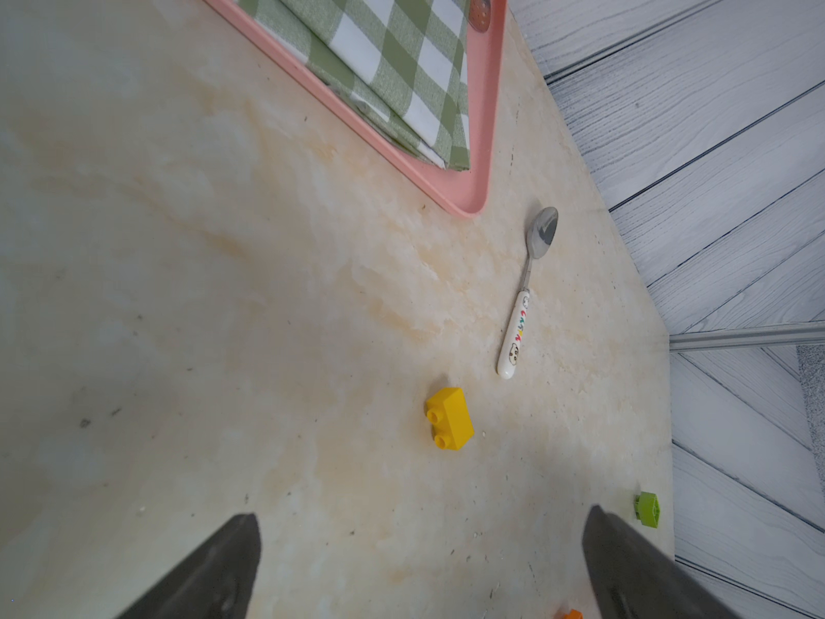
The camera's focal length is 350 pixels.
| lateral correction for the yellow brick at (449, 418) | right |
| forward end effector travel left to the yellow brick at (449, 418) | 10 centimetres |
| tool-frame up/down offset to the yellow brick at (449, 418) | down: 5 centimetres |
